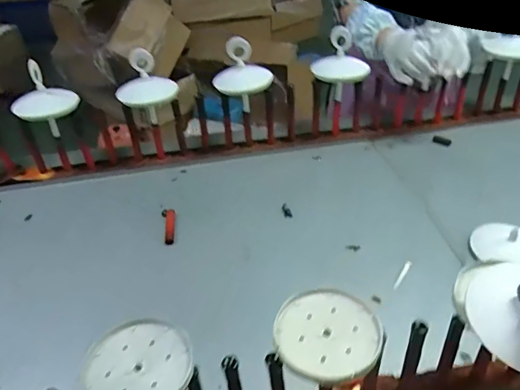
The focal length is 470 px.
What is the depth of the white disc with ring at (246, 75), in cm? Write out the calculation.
Edges: (225, 44), (272, 83)
Physical size ~ 12.8 cm
Apparent size = sqrt((272 - 225)**2 + (83 - 44)**2) = 61 px
Distance from the camera = focal length * physical size / apparent size = 470 * 12.8 / 61 = 98.6 cm
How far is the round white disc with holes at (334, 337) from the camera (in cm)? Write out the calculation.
Edges: (272, 334), (383, 334)
Physical size ~ 11.9 cm
Apparent size = 383 - 272 = 111 px
Distance from the camera = focal length * physical size / apparent size = 470 * 11.9 / 111 = 50.4 cm
